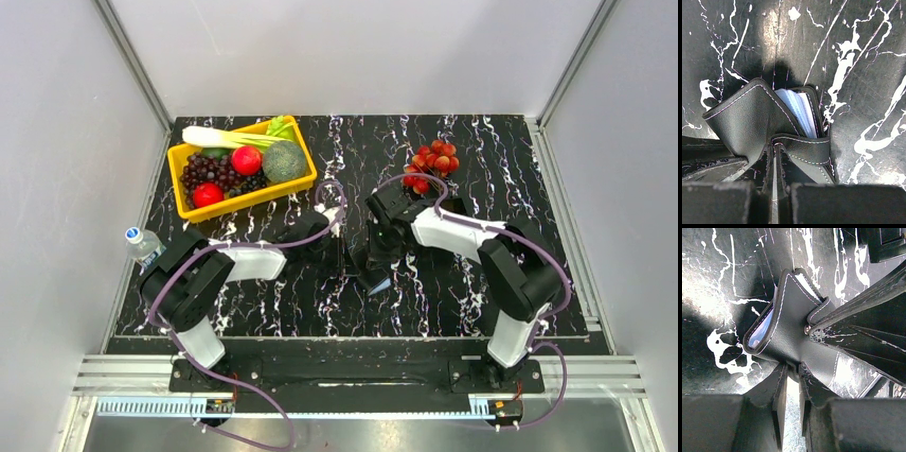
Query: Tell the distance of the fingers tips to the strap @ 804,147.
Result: Around 22 millimetres.
